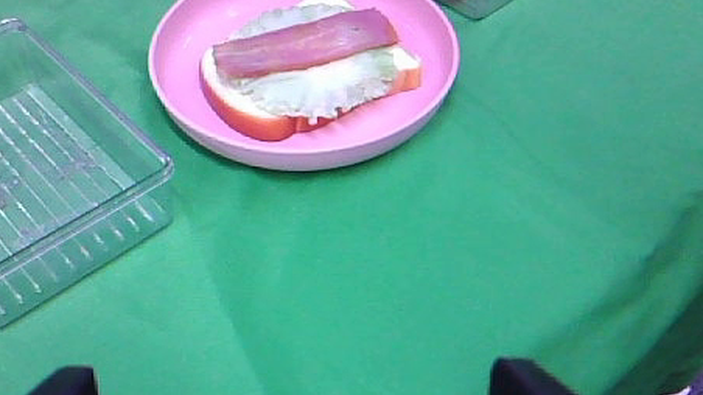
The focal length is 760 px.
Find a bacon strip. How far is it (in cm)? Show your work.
Position in the image: (342, 34)
Edges: (218, 67), (390, 23)
Apparent span = sqrt((390 - 218)**2 + (67 - 23)**2) = 178 px
Actual span ~ 12.5 cm
Depth = focal length * actual span / apparent span = 760 * 12.5 / 178 = 53.4 cm
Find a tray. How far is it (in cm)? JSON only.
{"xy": [20, 179], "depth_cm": 49.0}
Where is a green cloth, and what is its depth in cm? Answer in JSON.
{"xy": [584, 218], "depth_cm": 46.0}
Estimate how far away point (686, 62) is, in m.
0.549
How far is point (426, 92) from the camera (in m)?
0.516
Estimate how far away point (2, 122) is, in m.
0.526
